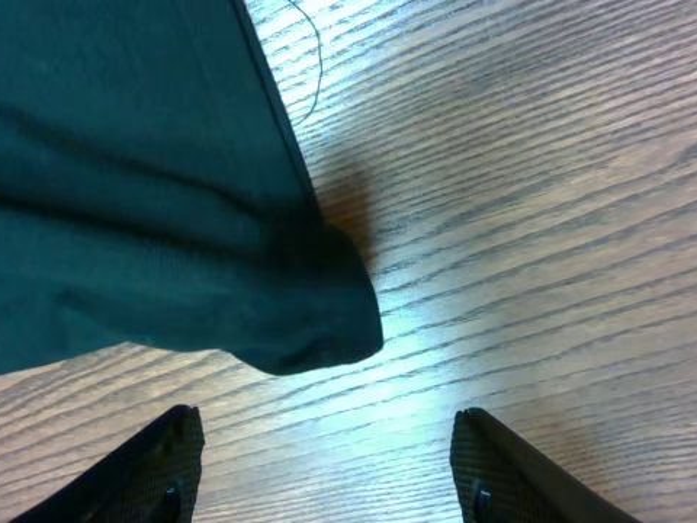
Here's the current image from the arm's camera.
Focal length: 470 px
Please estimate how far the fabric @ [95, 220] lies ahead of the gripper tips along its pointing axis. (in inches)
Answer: approximately 3.6 in
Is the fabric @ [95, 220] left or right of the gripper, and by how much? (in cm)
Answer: left: 8.6 cm
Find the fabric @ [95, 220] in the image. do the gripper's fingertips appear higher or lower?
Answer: lower
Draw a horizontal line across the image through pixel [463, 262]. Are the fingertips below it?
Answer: yes
